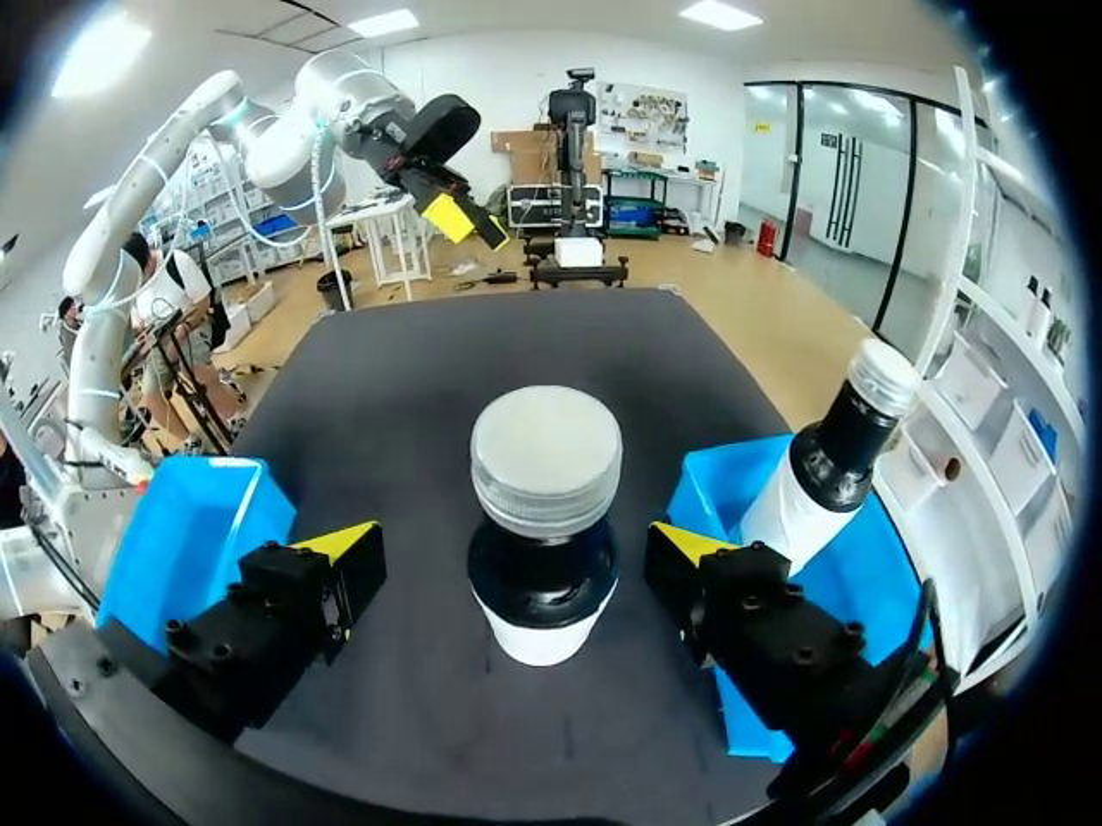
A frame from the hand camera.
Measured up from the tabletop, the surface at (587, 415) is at 19.5 cm.
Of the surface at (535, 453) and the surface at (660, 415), the surface at (535, 453) is higher.
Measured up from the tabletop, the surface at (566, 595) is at 13.5 cm.
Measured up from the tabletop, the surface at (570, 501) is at 19.0 cm.
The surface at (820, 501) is 12.5 cm above the tabletop.
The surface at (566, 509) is 18.7 cm above the tabletop.
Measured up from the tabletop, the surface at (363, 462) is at 0.0 cm.
